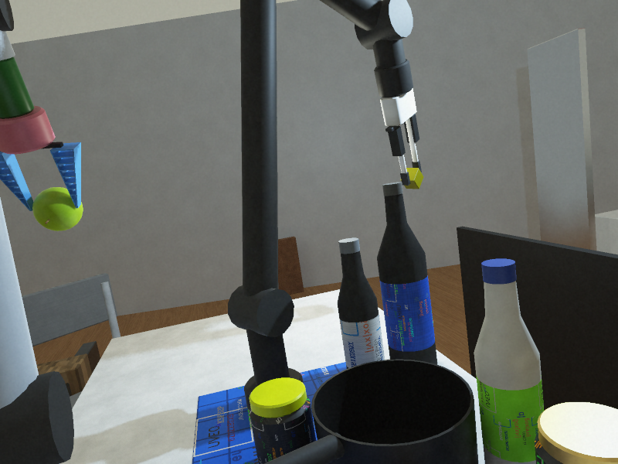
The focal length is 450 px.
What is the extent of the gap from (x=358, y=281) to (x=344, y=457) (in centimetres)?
27.2

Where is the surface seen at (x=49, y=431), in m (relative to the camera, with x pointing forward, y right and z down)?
(0.346, -0.200, 0.154)

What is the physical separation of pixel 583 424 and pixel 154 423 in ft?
1.885

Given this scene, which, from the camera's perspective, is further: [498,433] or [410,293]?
[410,293]

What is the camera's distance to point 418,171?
2.983 feet

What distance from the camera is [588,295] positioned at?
0.876 meters

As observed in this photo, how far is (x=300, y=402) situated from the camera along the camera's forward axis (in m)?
0.507

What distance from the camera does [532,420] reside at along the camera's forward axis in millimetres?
425

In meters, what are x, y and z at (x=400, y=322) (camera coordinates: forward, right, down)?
(0.697, 0.142, 0.141)

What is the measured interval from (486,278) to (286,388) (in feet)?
0.850

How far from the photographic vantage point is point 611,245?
2449mm

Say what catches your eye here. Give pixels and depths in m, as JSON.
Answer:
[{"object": "bottle", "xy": [507, 371], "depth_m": 0.419}, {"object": "cube", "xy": [414, 178], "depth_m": 0.902}]

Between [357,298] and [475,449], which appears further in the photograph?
[357,298]

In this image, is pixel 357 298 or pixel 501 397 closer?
pixel 501 397

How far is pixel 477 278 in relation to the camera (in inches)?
48.90

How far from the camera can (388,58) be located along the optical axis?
78.6 centimetres

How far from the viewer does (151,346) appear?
1013 mm

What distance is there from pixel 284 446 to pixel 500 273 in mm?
297
